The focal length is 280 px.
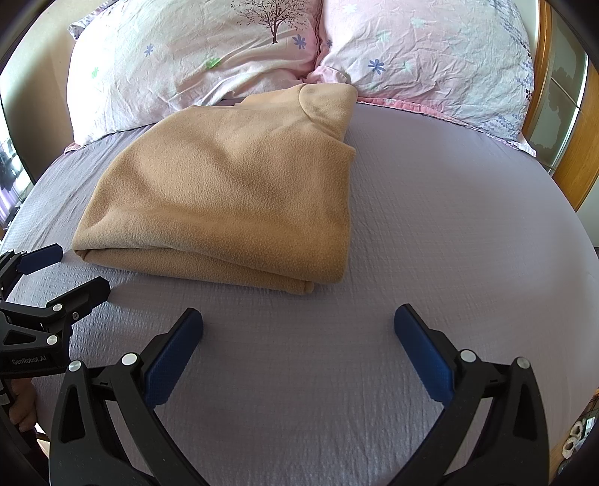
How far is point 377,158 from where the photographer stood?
23.2cm

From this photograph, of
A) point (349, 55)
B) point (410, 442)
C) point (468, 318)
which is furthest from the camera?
point (349, 55)

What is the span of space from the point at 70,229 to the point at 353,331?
1.097 ft

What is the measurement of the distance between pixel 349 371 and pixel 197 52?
18.22 inches

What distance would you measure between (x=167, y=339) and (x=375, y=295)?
0.12 metres

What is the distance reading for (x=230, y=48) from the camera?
29.2cm

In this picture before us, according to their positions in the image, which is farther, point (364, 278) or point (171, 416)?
point (364, 278)

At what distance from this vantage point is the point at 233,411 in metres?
0.11

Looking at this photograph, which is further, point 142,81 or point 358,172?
point 142,81

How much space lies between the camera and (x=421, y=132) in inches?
10.85

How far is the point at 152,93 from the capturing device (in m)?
0.33

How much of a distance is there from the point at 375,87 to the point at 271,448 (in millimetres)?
449

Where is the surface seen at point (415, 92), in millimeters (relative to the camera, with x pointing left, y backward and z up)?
(-215, -290, 258)

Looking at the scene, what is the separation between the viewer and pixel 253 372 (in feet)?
0.39

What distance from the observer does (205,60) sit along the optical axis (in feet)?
0.98

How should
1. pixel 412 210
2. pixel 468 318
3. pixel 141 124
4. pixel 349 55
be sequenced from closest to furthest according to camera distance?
pixel 468 318 → pixel 412 210 → pixel 349 55 → pixel 141 124

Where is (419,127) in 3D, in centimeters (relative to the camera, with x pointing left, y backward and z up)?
(-20.2, -28.5, 18.4)

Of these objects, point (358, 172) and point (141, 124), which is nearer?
point (358, 172)

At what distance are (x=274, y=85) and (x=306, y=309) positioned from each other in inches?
15.06

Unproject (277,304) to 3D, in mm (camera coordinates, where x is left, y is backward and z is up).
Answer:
(2, -143, -30)

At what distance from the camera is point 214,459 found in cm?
9.1

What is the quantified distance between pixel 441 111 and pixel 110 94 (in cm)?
60.8

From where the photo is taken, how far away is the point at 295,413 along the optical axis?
0.11 meters
